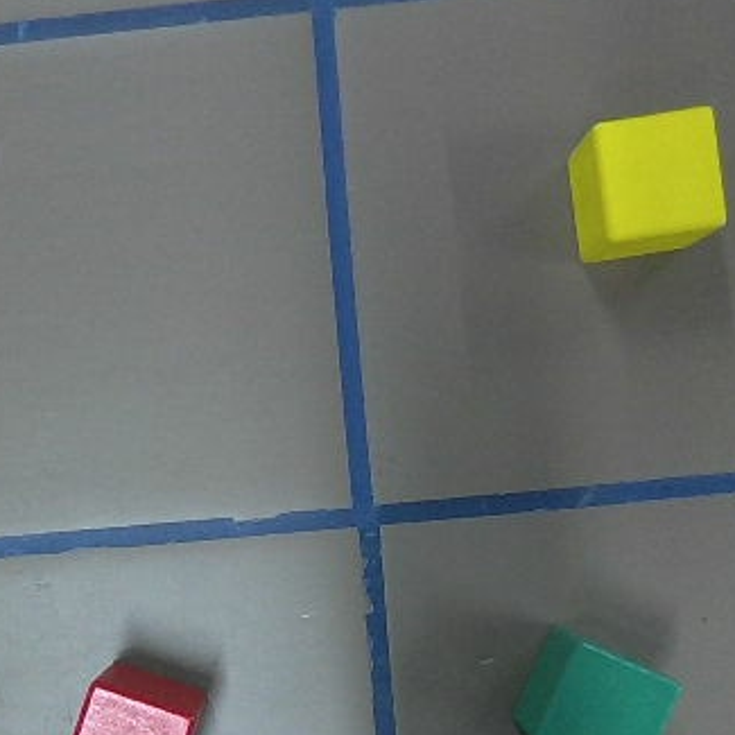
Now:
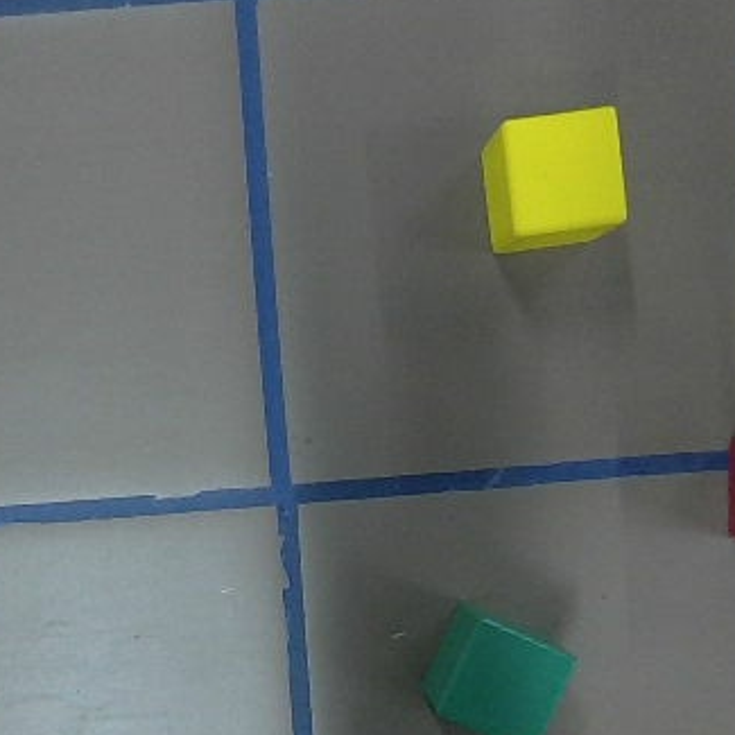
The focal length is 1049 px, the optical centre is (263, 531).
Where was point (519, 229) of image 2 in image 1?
[610, 236]
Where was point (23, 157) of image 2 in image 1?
[98, 176]
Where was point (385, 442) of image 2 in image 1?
[471, 460]
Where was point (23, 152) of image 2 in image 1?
[98, 171]
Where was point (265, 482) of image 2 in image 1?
[347, 503]
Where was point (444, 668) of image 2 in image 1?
[539, 695]
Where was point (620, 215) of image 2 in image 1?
[718, 219]
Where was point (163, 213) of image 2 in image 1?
[240, 230]
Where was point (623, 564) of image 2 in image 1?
[724, 585]
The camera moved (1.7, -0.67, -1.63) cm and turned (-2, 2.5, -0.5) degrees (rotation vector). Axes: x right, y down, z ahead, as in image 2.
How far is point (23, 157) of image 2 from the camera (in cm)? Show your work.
Same point in image 1: (98, 176)
Lens distortion: small
With the camera's turn undone = (98, 176) rotated by (2, -2.5, 0.5) degrees = (52, 130)
Shift in x = 52 - 23 = 29 px
Pixels from centre = 52 - 263 = -211 px
Depth = (focal length × move right - pixels from centre × move ahead) / shift = (1049 × 1.7 - (-211) × (-1.63)) / 29 = (1783.3 - 343.93) / 29 = 1439.37 / 29 = 49.6 cm
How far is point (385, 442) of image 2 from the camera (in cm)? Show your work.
Same point in image 1: (471, 460)
Lens distortion: small
With the camera's turn undone = (471, 460) rotated by (2, -2.5, 0.5) degrees = (425, 425)
Shift in x = 425 - 385 = 40 px
Pixels from centre = 425 - 263 = 162 px
Depth = (focal length × move right - pixels from centre × move ahead) / shift = (1049 × 1.7 - 162 × (-1.63)) / 40 = (1783.3 - (-264.06)) / 40 = 2047.36 / 40 = 51.2 cm
